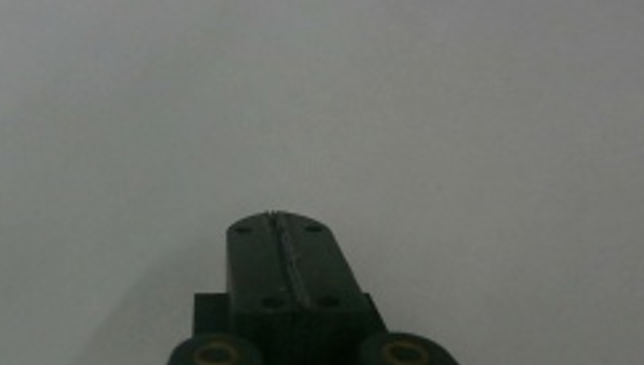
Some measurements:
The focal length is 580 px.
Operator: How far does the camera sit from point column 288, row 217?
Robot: 0.124 metres
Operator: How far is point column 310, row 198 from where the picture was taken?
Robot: 0.131 metres
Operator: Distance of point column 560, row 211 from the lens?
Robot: 0.136 metres
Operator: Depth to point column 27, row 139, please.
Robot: 0.130 metres
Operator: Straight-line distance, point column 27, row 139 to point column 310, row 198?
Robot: 0.068 metres
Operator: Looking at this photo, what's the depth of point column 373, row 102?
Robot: 0.143 metres
